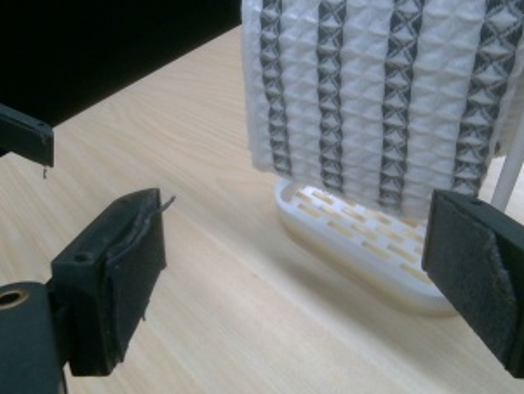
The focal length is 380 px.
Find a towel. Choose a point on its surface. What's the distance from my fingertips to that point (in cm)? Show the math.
Where the fingertips would meet: at (288, 206), depth ≈ 11.2 cm
Towel: at (385, 56), depth ≈ 16.7 cm
Ahead = object depth − fingertip depth = 16.7 − 11.2 = 5.5 cm
Right of the fingertips ≈ 4.7 cm
Down from the fingertips ≈ -6.3 cm
Distance = √(ahead² + right² + down²) = √(5.5² + 4.7² + (-6.3)²) = 9.6 cm
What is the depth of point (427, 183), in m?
0.19
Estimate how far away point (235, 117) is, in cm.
45.1
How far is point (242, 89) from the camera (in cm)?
49.7
